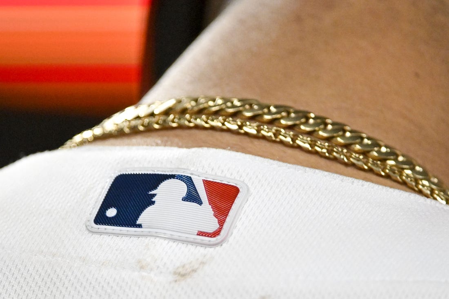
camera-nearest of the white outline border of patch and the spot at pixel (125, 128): The white outline border of patch.
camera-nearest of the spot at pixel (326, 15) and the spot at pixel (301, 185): The spot at pixel (301, 185).
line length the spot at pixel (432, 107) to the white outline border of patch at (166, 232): 100mm.
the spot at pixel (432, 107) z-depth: 217mm.
